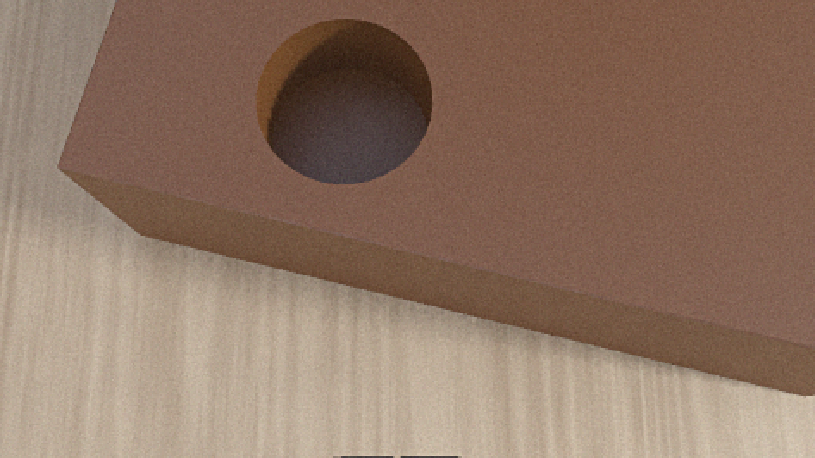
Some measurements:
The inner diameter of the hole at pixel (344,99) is 4 centimetres.
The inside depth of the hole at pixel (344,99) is 3 centimetres.
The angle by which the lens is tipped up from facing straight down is 13 degrees.
